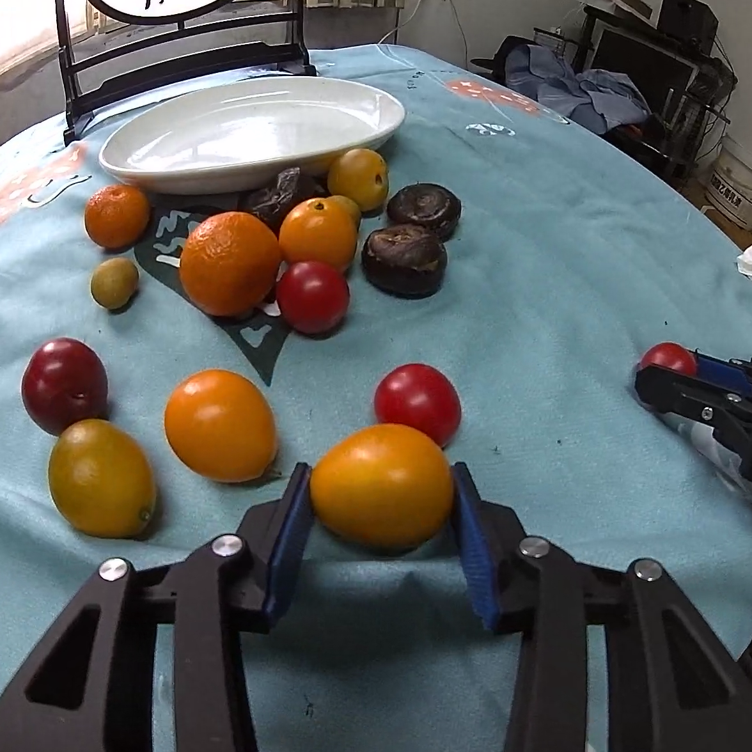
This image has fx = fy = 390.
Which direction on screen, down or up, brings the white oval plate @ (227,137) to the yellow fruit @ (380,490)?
Down.
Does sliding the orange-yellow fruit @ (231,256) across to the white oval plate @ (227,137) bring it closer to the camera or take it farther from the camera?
Farther.
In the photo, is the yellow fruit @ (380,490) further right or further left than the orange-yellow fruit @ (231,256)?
Right.
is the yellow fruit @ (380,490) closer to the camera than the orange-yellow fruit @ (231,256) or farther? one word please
Closer.
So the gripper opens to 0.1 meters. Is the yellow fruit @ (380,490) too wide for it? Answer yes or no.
No.
